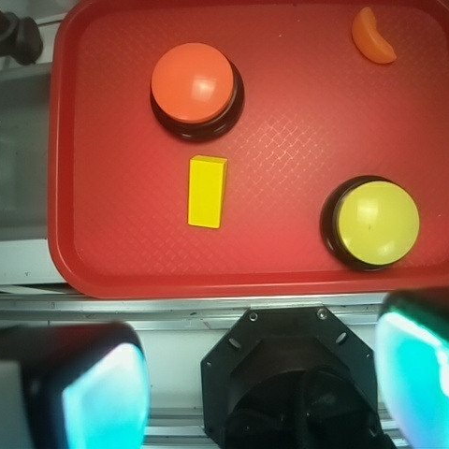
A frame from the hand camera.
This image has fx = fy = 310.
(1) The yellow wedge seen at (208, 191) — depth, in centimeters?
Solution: 27 centimeters
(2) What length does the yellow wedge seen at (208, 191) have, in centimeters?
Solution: 6 centimeters
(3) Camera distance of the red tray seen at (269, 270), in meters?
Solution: 0.28 meters
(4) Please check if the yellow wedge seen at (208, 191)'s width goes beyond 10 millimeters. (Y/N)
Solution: Y
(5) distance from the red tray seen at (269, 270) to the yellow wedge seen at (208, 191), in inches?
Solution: 4 inches
